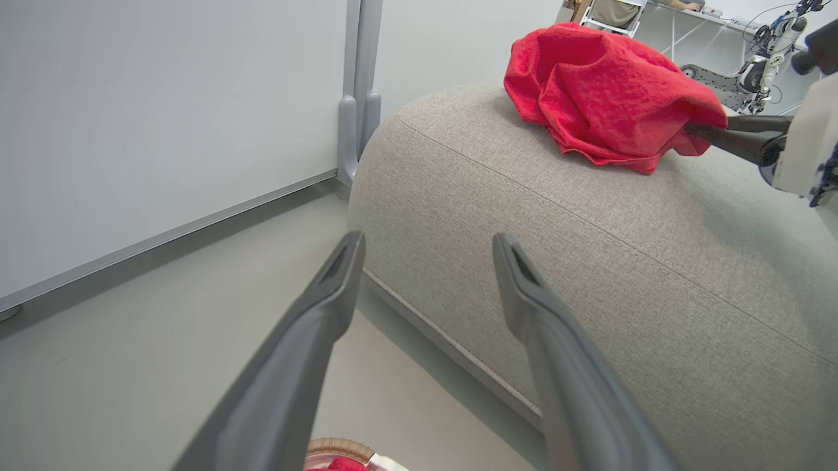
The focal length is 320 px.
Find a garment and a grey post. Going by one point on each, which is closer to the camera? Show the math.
Garment: pixel (609, 92), depth: about 28.0 cm
Grey post: pixel (357, 98), depth: about 65.0 cm
Comparison: 28.0 < 65.0
Closer: garment
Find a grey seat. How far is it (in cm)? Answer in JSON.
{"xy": [589, 261], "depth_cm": 27.0}
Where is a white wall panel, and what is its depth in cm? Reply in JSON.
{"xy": [164, 131], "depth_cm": 40.4}
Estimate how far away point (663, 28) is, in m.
2.844
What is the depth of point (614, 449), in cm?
5.0
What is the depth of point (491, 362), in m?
0.365
